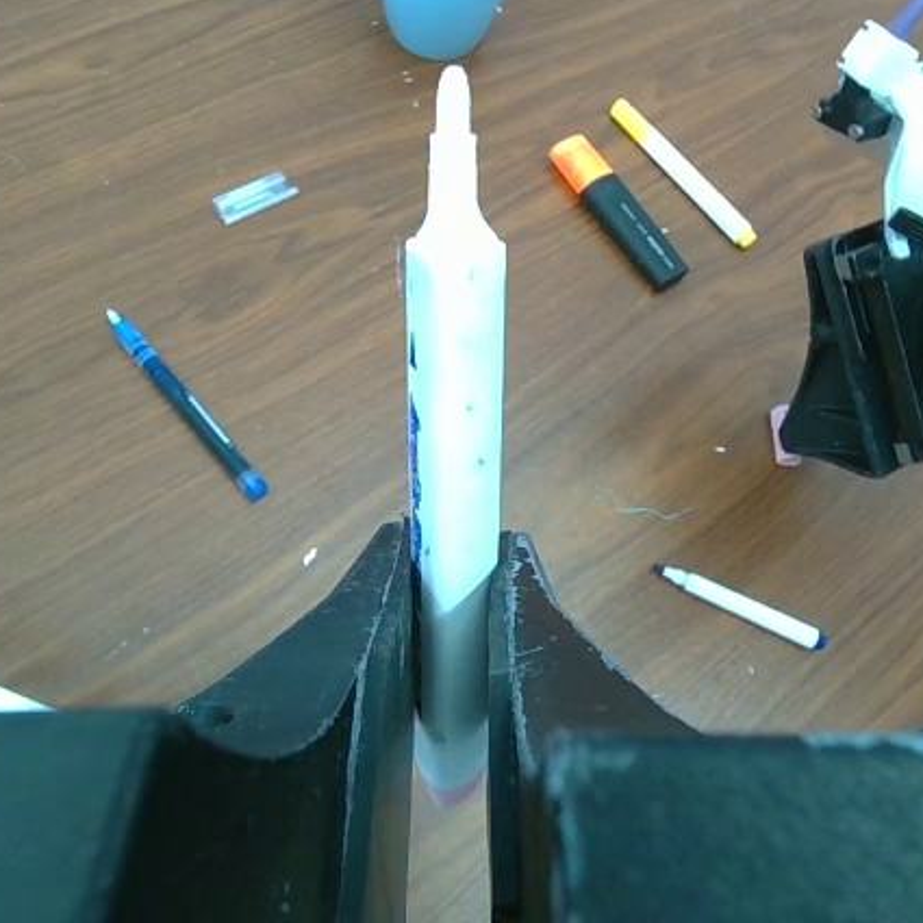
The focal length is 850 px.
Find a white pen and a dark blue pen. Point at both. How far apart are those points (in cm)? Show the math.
White pen: pixel (724, 598), depth ≈ 39.8 cm
Dark blue pen: pixel (127, 335), depth ≈ 40.0 cm
Difference across the image ≈ 30.8 cm
Depth difference = 40.0 − 39.8 = 0.2 cm
Straight-line distance = √(difference across the image² + depth difference²) = √(30.8² + 0.2²) = 30.8 cm
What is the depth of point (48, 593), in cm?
35.1
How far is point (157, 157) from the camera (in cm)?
45.5
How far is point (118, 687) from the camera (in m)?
0.34
